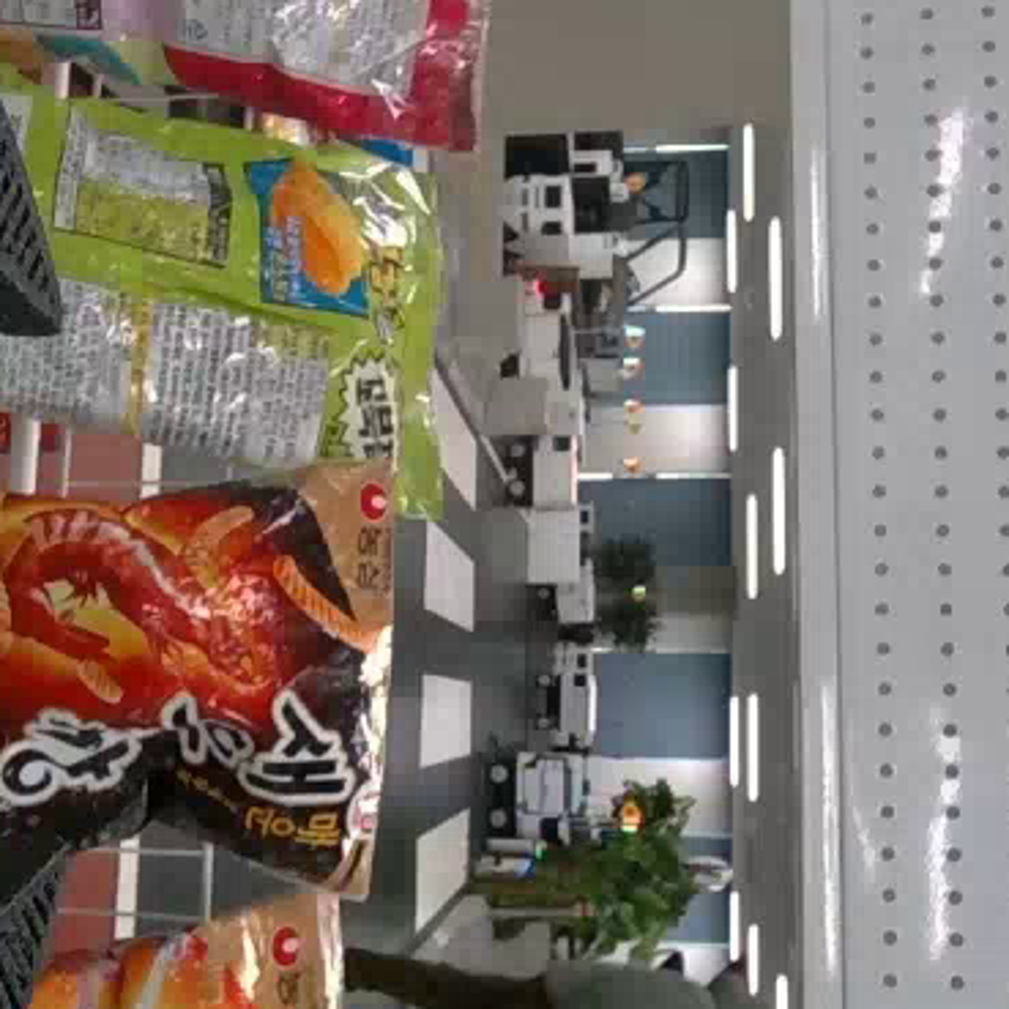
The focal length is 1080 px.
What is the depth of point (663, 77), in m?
2.224
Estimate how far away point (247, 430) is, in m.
0.429
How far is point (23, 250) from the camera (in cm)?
14.5
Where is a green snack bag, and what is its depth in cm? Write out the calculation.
Location: (247, 274)
Edges: (153, 441), (195, 124)
Size in the image = sqrt((195 - 153)^2 + (441 - 124)^2) = 320 px
Actual size ≈ 12.9 cm
Distance = focal length * actual size / size in the image = 1080 * 12.9 / 320 = 43.5 cm
